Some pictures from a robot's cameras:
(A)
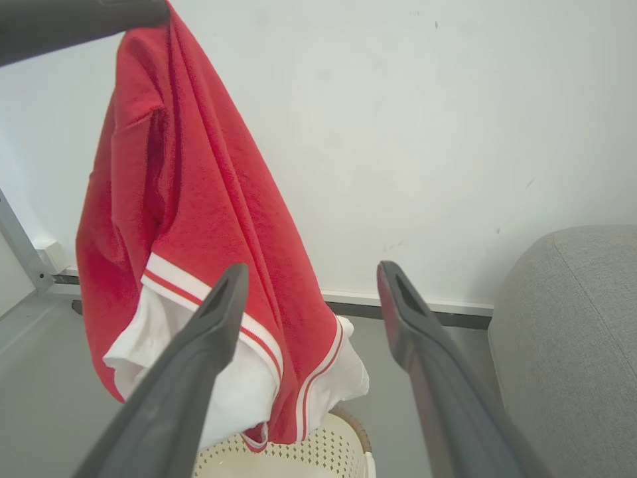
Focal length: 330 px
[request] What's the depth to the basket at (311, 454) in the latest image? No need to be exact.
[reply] Estimated at 468 millimetres.
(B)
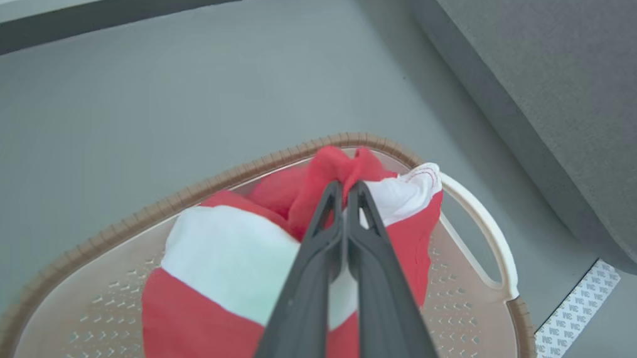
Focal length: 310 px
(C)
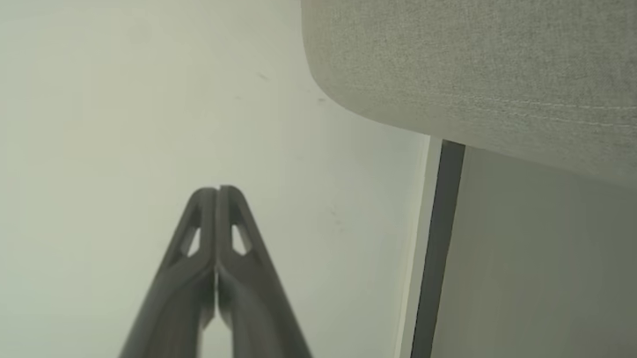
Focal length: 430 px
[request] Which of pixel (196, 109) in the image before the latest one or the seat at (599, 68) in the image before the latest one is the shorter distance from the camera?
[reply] The seat at (599, 68) in the image before the latest one is closer to the camera.
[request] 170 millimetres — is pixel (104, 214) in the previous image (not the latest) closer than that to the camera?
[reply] No.
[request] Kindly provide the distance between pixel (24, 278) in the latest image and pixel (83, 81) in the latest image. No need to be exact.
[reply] Roughly 310 millimetres in a straight line.
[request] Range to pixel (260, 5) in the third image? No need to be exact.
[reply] It's 592 millimetres away.
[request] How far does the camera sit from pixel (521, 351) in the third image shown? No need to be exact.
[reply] 628 millimetres.
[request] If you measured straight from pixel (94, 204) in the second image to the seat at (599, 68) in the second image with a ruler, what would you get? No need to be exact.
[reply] They're about 485 millimetres apart.
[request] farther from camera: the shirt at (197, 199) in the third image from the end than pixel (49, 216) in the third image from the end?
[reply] No.
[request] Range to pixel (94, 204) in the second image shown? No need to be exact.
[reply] The depth is 316 millimetres.
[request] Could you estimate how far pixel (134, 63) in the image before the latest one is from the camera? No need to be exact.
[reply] Approximately 379 millimetres.
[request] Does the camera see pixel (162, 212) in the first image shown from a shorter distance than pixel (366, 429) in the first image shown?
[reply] Yes.
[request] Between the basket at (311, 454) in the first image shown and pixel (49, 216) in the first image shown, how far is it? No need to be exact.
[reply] Looks like 849 millimetres.
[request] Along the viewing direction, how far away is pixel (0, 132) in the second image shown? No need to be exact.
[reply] About 325 millimetres from the camera.
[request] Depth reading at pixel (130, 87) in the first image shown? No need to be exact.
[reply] Its depth is about 148 millimetres.
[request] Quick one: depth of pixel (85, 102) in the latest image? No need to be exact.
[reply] Somewhere near 539 millimetres.
